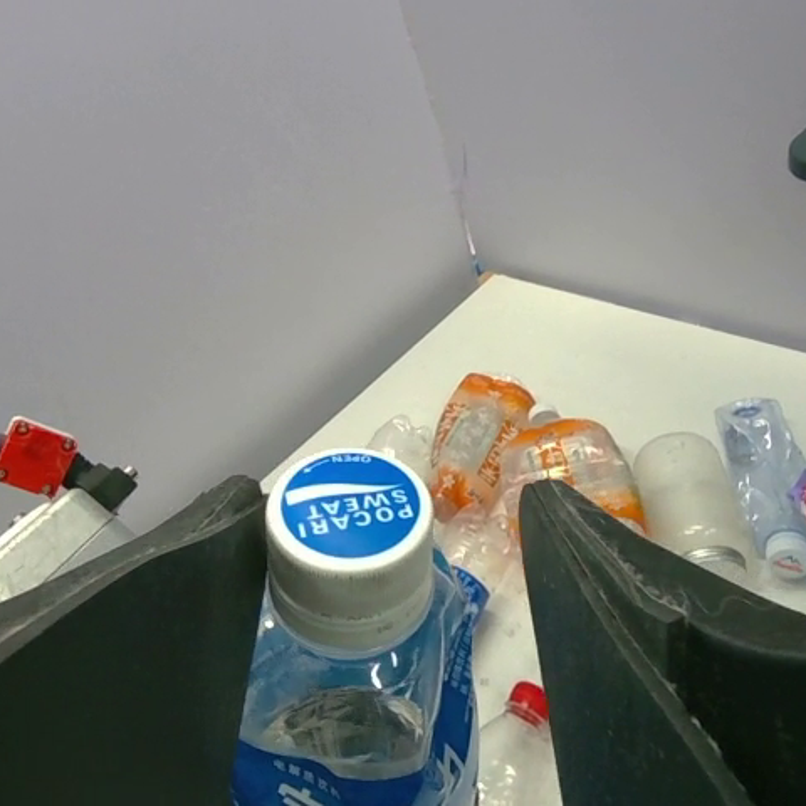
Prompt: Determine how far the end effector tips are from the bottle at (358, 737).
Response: 4.7 cm

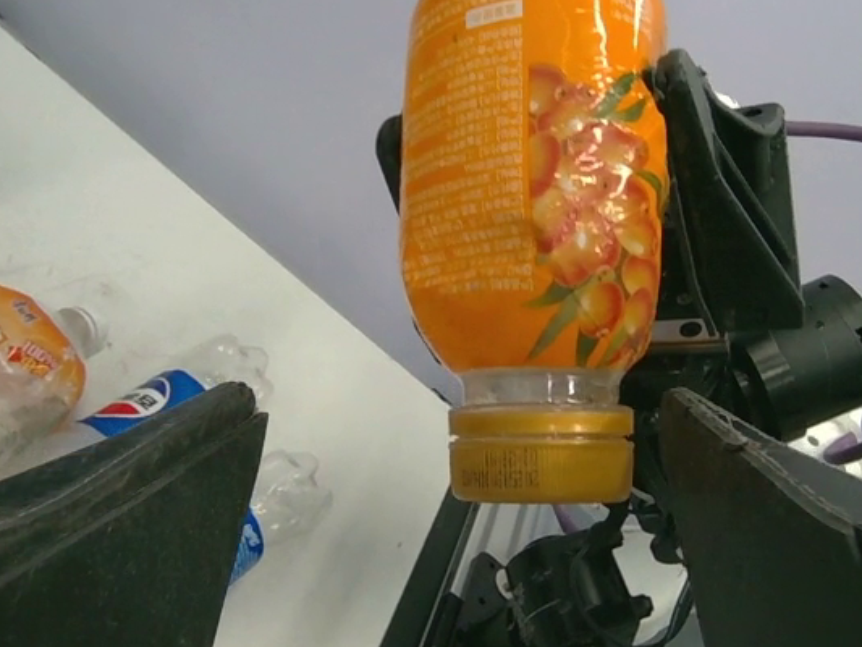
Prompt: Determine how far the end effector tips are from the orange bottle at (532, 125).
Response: 5.9 cm

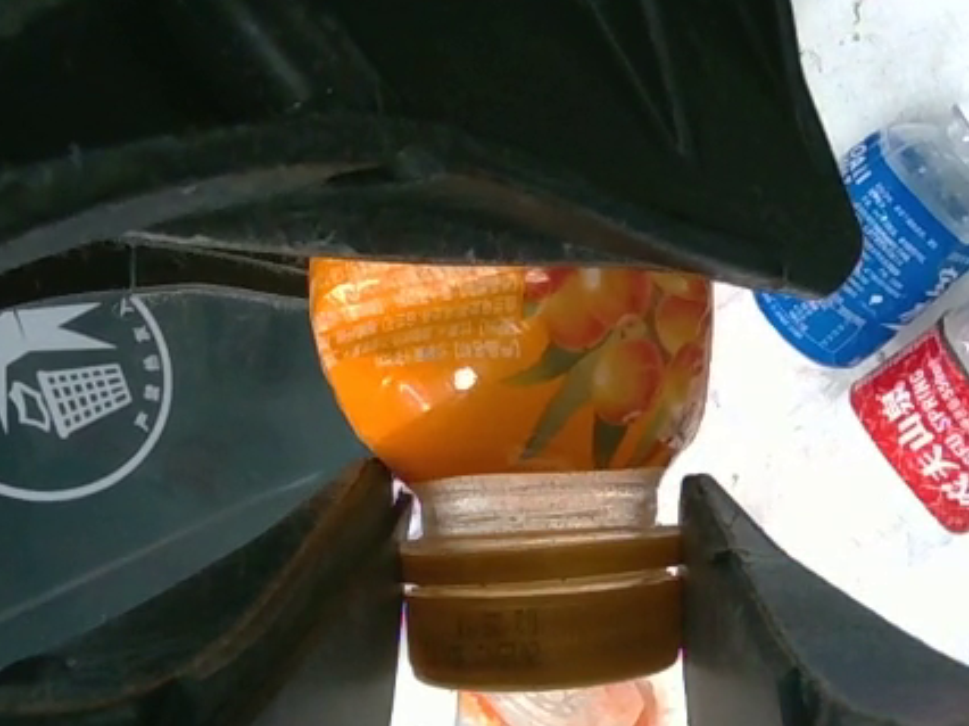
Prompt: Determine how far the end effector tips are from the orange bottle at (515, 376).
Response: 3.3 cm

